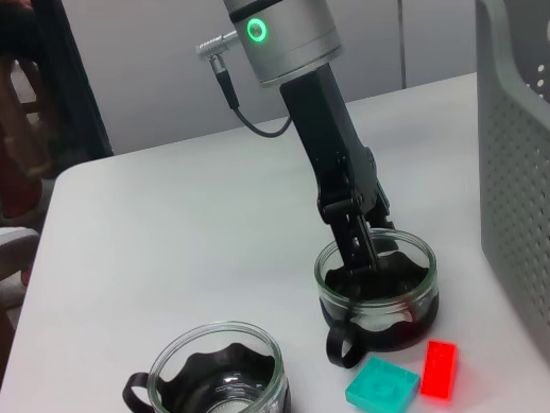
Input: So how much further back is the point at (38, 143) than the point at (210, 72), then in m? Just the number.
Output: 1.600
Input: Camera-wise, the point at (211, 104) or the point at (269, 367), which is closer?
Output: point at (269, 367)
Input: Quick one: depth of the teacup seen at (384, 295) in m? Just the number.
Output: 0.392
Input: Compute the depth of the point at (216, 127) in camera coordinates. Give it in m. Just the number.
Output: 0.813
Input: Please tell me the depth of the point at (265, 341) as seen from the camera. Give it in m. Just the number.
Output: 0.360
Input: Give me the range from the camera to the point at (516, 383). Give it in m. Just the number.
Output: 0.364
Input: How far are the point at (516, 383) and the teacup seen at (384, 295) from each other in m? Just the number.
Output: 0.086
